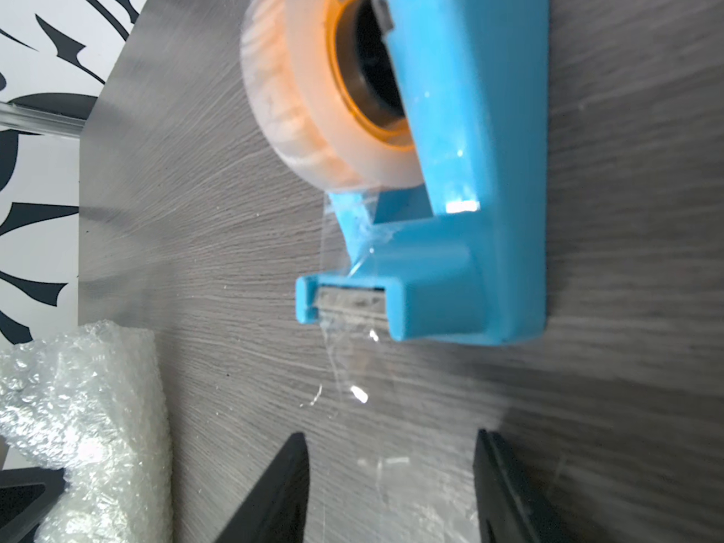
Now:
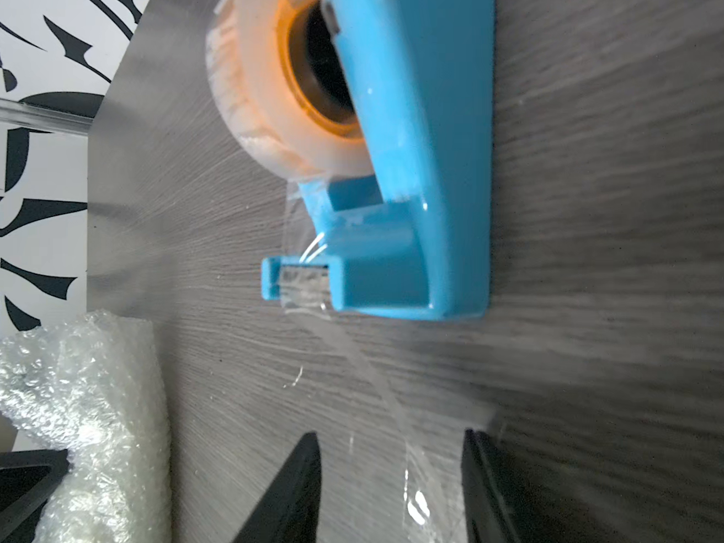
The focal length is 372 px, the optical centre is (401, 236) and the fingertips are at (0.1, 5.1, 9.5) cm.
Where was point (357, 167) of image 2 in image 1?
[403, 177]
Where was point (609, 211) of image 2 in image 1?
[691, 227]
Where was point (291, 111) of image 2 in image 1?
[338, 114]
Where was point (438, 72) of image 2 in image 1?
[503, 72]
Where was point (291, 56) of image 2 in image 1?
[337, 54]
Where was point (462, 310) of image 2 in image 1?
[520, 335]
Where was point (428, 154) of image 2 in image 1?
[489, 163]
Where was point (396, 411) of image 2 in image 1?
[431, 437]
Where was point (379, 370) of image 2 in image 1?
[413, 393]
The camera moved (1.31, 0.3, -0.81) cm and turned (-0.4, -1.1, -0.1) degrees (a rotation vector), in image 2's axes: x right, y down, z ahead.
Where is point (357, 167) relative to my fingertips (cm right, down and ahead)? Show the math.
Match in image 1: (403, 177)
Lens distortion: small
Corrected for the turn = (403, 177) rotated by (0.4, 1.1, 0.1) degrees = (410, 174)
Parallax in x = 410 - 357 = 53 px
Pixels from centre = 410 - 401 = 9 px
Depth = (focal length * move right - pixels from centre * move ahead) / parallax = (372 * 1.31 - 9 * (-0.81)) / 53 = (487.32 - (-7.29)) / 53 = 494.61 / 53 = 9.3 cm
Right of the camera = (x - centre x) * depth / focal length = (357 - 401) * 9.3 / 372 = -1.1 cm
Down from the camera = (y - centre y) * depth / focal length = (167 - 236) * 9.3 / 372 = -1.7 cm
Offset = (right, down, depth) - fingertips = (-1.1, -1.7, 9.3) - (0.1, 5.1, 9.5) = (-1.2, -6.8, -0.2) cm
If I closed now, would that point be between the fingertips? no
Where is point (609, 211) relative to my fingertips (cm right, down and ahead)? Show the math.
Match in image 1: (691, 227)
Lens distortion: small
Corrected for the turn = (691, 227) rotated by (0.4, 1.1, 0.1) degrees = (703, 225)
Parallax in x = 703 - 609 = 94 px
Pixels from centre = 703 - 401 = 302 px
Depth = (focal length * move right - pixels from centre * move ahead) / parallax = (372 * 1.31 - 302 * (-0.81)) / 94 = (487.32 - (-244.62)) / 94 = 731.94 / 94 = 7.8 cm
Right of the camera = (x - centre x) * depth / focal length = (609 - 401) * 7.8 / 372 = 4.4 cm
Down from the camera = (y - centre y) * depth / focal length = (211 - 236) * 7.8 / 372 = -0.5 cm
Offset = (right, down, depth) - fingertips = (4.4, -0.5, 7.8) - (0.1, 5.1, 9.5) = (4.3, -5.6, -1.7) cm
If I closed now, would that point be between the fingertips? no
